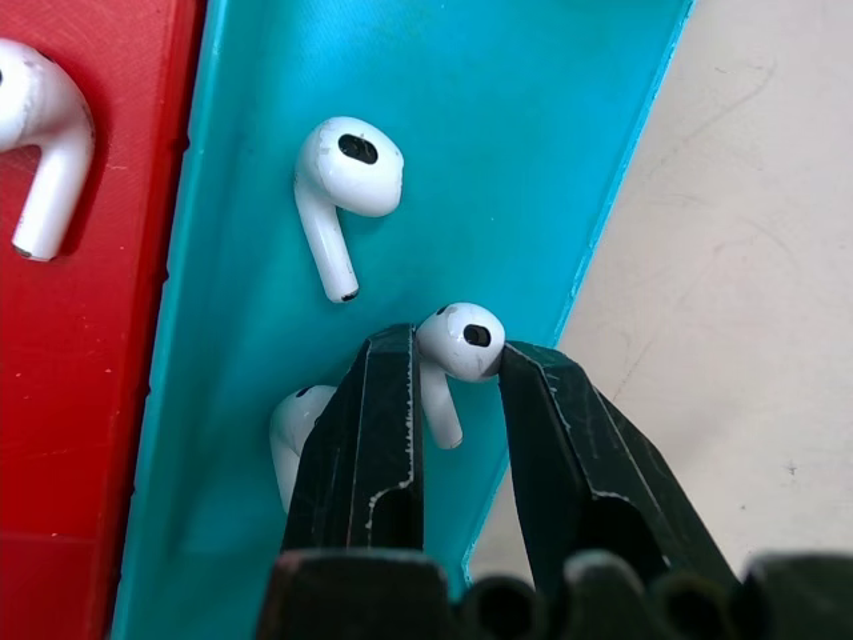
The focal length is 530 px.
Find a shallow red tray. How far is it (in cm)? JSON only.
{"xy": [77, 316], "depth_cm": 8.5}
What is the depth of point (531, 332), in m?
0.112
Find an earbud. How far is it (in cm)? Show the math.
Position in the image: (45, 114)
Endpoints: (47, 59), (47, 259)
Size in the image = 259 - 59 = 200 px
Real size ≈ 2.8 cm
Depth = focal length · real size / size in the image = 530 · 2.8 / 200 = 7.4 cm
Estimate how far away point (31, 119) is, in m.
0.068
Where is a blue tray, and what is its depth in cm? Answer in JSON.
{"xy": [513, 103], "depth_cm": 9.5}
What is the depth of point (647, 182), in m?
0.105
